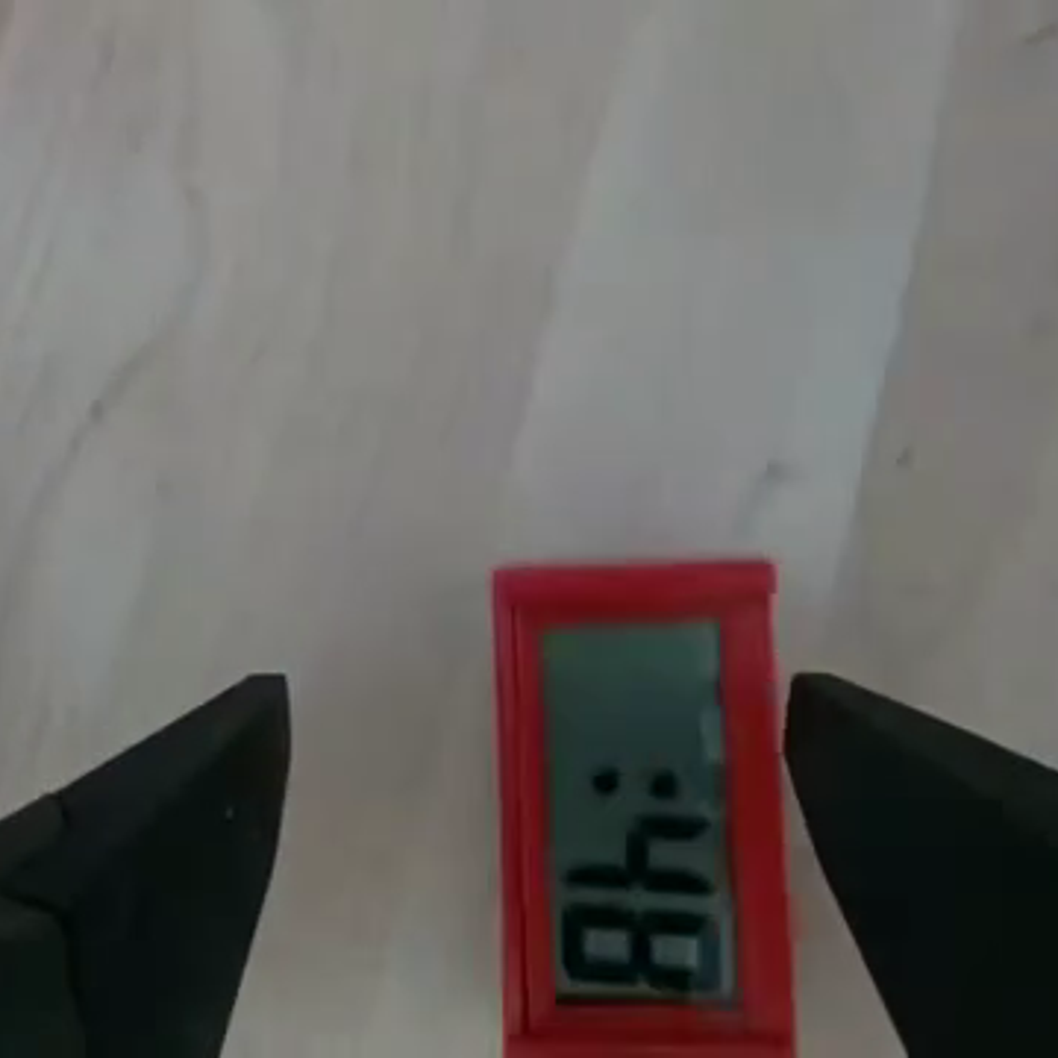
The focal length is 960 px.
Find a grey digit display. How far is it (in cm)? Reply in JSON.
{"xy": [639, 800], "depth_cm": 11.6}
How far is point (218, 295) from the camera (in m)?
0.14
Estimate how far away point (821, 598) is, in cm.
12.9
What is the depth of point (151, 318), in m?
0.14
